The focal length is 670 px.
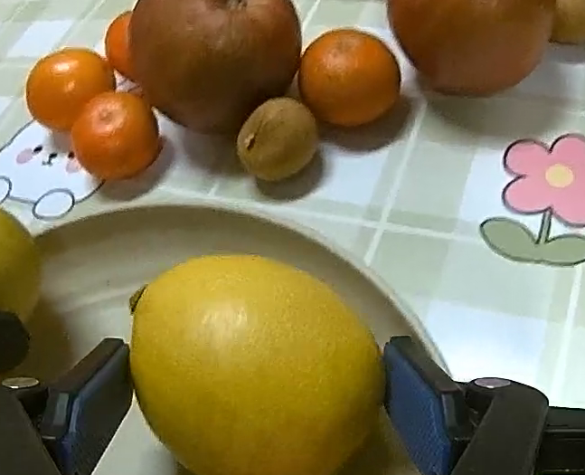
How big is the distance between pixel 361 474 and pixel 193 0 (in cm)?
17.1

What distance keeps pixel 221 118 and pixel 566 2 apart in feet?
0.478

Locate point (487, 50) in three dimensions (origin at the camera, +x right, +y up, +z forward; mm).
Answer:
(67, 63, 219)

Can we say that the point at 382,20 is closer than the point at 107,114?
No

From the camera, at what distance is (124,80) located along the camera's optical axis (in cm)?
30.3

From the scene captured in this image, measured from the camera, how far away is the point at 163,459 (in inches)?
7.45

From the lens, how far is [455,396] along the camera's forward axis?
110mm

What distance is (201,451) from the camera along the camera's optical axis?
0.421 feet

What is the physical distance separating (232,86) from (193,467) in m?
0.145

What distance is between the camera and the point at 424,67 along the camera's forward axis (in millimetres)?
239

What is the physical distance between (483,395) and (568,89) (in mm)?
182

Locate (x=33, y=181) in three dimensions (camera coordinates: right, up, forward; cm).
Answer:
(-12.0, 2.5, 29.8)

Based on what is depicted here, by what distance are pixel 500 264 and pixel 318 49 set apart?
0.102 metres

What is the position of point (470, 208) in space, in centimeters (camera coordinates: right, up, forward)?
(6.1, 0.9, 22.7)

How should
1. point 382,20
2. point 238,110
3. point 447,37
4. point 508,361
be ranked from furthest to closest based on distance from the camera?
point 382,20
point 238,110
point 447,37
point 508,361

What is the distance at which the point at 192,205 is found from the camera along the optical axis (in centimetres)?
21.7

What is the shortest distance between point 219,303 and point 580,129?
0.551ft

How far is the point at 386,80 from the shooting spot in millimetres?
242

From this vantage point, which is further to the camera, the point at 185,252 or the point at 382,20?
the point at 382,20

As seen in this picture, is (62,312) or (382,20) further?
(382,20)

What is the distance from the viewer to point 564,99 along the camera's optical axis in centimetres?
24.4

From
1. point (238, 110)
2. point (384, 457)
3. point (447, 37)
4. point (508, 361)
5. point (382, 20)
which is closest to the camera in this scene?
point (384, 457)

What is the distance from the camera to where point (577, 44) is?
259mm
